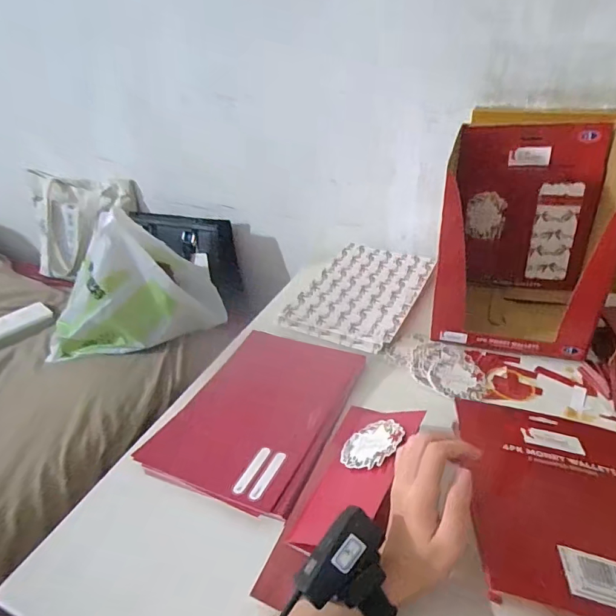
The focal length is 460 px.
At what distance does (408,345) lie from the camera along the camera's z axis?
0.643 meters

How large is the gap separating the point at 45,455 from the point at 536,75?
0.909 m

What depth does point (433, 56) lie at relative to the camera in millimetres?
753

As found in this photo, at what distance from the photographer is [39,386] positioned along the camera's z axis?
32.98 inches

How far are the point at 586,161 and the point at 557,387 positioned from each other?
323mm

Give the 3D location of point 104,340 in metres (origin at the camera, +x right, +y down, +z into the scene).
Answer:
(-0.385, 0.066, 0.881)

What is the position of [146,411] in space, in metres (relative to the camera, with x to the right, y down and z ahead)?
(-0.274, 0.177, 0.773)

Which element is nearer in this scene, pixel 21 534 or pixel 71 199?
pixel 21 534

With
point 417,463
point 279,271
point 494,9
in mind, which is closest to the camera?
point 417,463

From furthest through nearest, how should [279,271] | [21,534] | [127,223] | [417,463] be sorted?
[279,271] > [127,223] > [21,534] > [417,463]

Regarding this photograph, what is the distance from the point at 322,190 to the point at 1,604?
0.788 metres

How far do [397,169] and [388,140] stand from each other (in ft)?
0.167

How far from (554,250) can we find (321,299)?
0.366 metres

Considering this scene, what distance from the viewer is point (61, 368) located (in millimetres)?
883

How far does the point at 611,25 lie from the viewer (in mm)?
631

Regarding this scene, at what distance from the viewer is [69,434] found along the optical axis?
0.705 metres

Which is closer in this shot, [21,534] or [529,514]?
[529,514]

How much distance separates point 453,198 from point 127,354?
64.5 cm

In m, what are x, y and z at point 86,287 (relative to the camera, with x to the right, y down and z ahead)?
(-0.397, -0.034, 0.845)

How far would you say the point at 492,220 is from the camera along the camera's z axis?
0.724 metres

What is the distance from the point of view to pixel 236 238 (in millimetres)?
1034

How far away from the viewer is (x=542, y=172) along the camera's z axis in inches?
26.93

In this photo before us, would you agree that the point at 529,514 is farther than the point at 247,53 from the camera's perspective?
No
